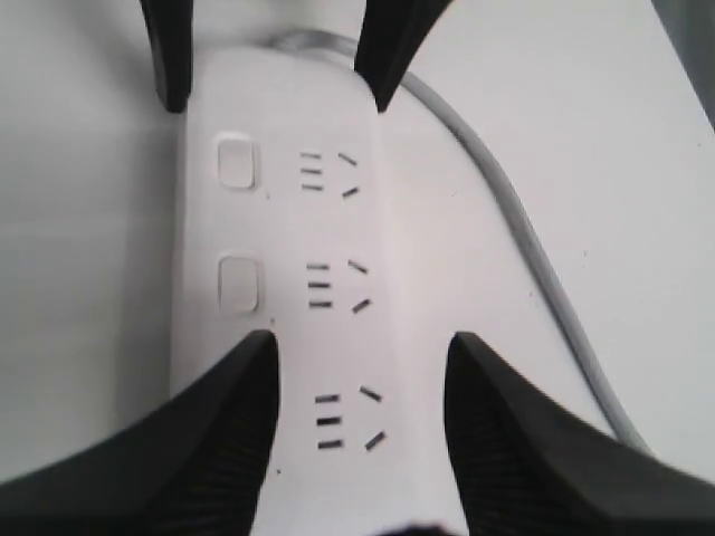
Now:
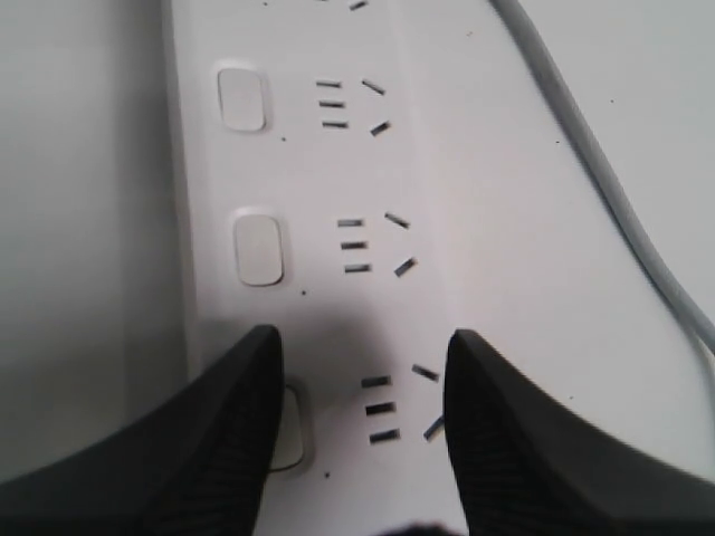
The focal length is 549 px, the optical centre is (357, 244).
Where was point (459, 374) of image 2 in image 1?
on the gripper
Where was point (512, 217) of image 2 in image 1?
hidden
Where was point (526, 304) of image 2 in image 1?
hidden
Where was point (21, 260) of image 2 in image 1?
hidden
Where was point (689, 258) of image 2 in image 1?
hidden
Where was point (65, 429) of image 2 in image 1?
out of view
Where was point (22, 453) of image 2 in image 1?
out of view
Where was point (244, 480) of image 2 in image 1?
on the gripper
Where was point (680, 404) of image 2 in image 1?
out of view
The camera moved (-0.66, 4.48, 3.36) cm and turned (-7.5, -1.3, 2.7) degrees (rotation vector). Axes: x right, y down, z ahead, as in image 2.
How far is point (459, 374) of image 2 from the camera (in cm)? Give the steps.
Match in image 1: it moves with the camera, so can't triangulate
Depth ≈ 10.6 cm
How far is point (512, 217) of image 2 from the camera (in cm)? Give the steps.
Match in image 1: hidden, so can't triangulate
Depth ≈ 18.6 cm
